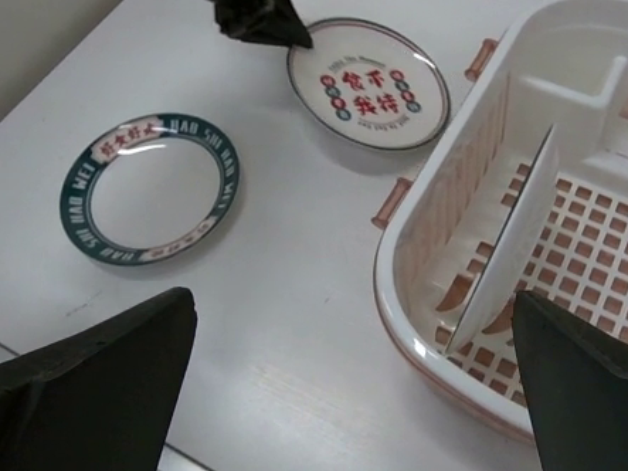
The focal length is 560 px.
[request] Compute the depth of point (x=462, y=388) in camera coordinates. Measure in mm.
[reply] 339 millimetres
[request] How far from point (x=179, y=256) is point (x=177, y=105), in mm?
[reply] 212 millimetres
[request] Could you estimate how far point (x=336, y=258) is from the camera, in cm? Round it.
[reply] 58 centimetres
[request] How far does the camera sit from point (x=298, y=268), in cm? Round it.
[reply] 58 centimetres
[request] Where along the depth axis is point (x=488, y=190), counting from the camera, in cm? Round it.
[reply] 57 centimetres
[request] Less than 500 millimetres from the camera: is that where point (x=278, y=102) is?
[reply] nope
